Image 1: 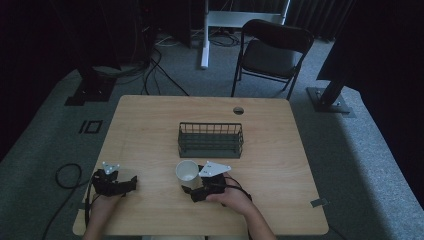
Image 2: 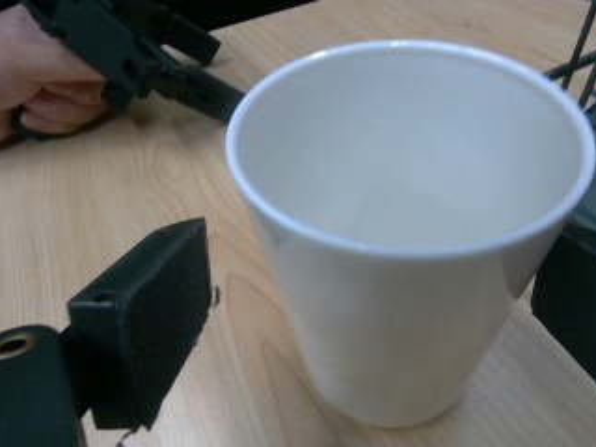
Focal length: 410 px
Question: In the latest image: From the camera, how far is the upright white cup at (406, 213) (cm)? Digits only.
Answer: 13.9

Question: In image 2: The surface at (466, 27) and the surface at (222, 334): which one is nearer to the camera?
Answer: surface at (222, 334)

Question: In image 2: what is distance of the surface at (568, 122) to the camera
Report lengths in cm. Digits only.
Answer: 8.6

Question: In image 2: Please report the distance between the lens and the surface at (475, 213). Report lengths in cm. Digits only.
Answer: 12.5

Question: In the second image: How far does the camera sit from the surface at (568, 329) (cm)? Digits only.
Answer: 7.8

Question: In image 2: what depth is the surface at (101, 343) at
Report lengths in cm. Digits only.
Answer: 6.5

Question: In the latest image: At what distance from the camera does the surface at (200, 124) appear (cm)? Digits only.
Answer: 28.4

